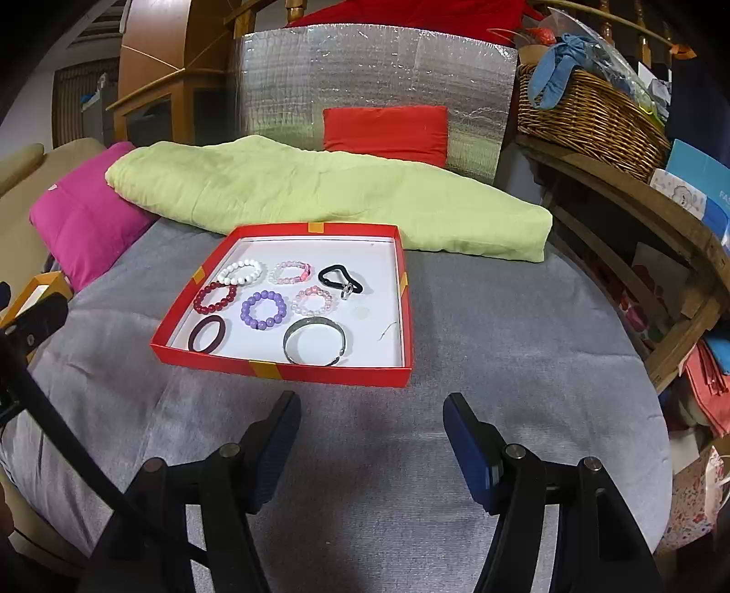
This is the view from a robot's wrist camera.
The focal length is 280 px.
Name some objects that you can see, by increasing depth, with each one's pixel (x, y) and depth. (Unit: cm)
1. purple bead bracelet: [245, 316], 28.7 cm
2. dark red bangle: [197, 306], 29.6 cm
3. red shallow box: [376, 323], 30.1 cm
4. pink bead bracelet: [298, 307], 30.9 cm
5. black cord bracelet: [352, 286], 33.6 cm
6. white bead bracelet: [224, 277], 34.6 cm
7. pink bead bracelet: [274, 277], 34.8 cm
8. yellow-green blanket: [221, 188], 39.9 cm
9. red cushion: [419, 133], 72.9 cm

